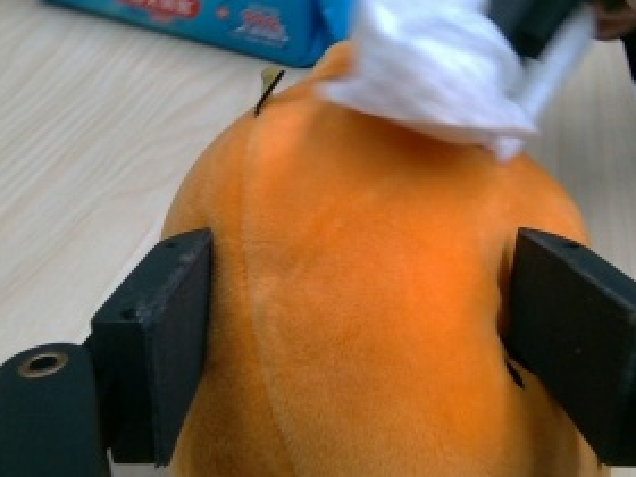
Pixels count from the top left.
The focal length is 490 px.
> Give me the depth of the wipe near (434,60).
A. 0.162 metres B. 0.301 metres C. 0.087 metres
C
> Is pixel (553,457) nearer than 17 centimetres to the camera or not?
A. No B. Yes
B
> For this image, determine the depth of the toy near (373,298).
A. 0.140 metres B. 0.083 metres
B
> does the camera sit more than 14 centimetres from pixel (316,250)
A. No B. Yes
A
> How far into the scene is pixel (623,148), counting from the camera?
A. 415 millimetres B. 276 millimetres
B
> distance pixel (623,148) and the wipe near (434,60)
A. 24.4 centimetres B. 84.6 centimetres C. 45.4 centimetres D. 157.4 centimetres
A
